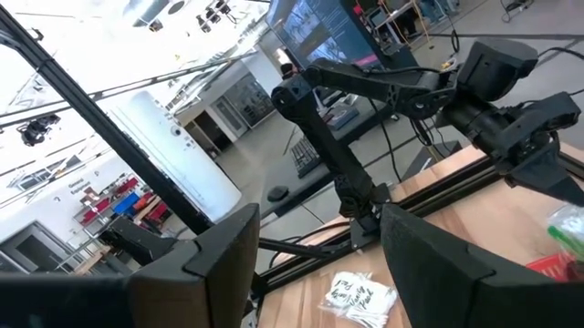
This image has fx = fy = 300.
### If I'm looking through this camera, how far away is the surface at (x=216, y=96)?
about 506.8 centimeters

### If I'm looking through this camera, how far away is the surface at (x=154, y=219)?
about 420.9 centimeters

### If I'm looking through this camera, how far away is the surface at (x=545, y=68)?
about 233.6 centimeters

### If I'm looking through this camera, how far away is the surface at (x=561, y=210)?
about 40.5 centimeters

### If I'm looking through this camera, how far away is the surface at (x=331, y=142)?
about 63.3 centimeters

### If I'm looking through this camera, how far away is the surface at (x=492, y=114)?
about 40.9 centimeters

